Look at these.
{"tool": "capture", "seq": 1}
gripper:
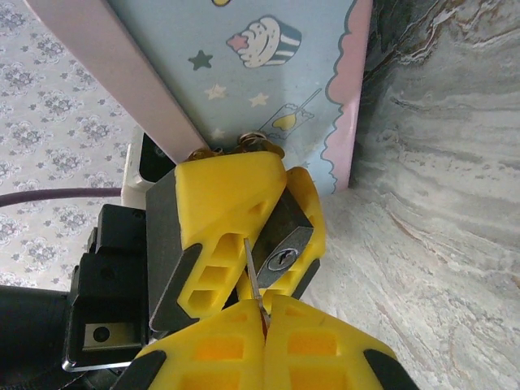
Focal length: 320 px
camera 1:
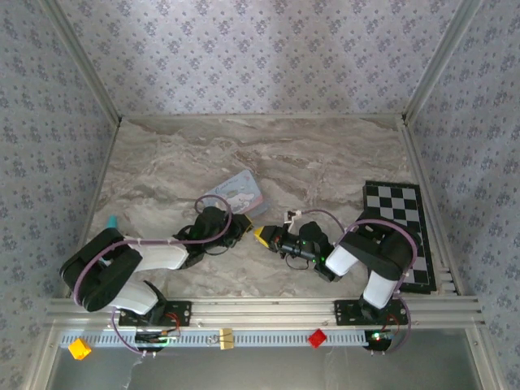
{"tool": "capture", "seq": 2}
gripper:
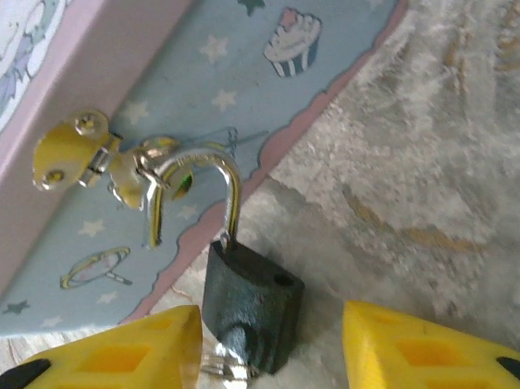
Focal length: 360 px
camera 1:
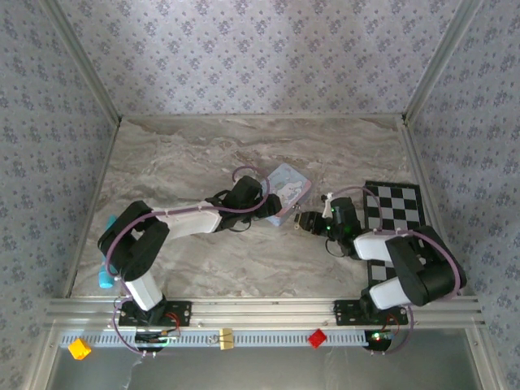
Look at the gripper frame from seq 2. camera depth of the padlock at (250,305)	10.2 centimetres
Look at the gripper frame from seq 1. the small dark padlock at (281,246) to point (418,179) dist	7.1 centimetres
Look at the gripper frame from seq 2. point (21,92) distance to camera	7.7 centimetres
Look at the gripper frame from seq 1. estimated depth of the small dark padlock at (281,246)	10.3 centimetres
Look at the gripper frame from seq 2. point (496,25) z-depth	9.0 centimetres
